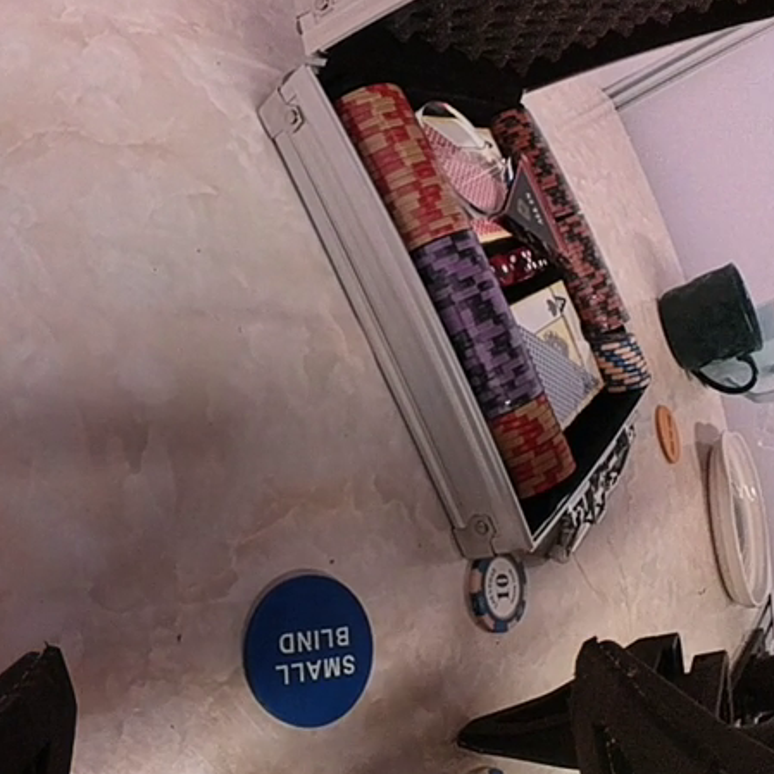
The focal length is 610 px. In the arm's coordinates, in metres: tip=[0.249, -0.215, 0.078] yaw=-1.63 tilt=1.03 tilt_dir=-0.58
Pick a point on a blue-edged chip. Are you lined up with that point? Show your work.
Blue-edged chip: at (495, 583)
Where the gripper would land, going straight down: (147, 662)
Offset right in the picture ≈ 0.152 m
Offset up in the picture ≈ 0.024 m
Picture right, in the arm's axes = (cos(yaw), sin(yaw)) = (cos(-1.63), sin(-1.63)) = (-0.059, -0.998)
Picture up, in the arm's axes = (-sin(yaw), cos(yaw)) = (0.998, -0.059)
Move = offset right × picture right + offset up × picture up = 0.152 × (-0.059, -0.998) + 0.024 × (0.998, -0.059) = (0.015, -0.153) m
Goal = tip + move = (0.249, -0.215) + (0.015, -0.153) = (0.264, -0.368) m
Length of the move = √(0.015² + (-0.153)²) = 0.154 m
Lined up (within 0.02 m)? 0.154 ≥ 0.02, so no
